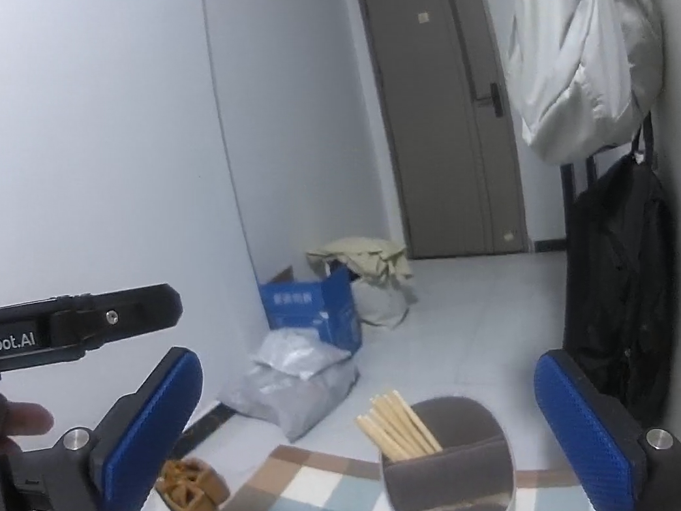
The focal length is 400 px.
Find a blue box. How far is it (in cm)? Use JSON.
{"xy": [322, 305], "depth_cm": 147.3}
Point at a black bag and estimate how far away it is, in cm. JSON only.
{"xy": [620, 322], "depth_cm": 42.2}
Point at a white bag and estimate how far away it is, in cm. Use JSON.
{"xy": [583, 72], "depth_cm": 34.3}
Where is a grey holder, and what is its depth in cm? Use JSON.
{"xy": [453, 502], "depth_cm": 28.6}
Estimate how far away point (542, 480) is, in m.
0.383
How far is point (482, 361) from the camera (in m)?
1.411
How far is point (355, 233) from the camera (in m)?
2.357
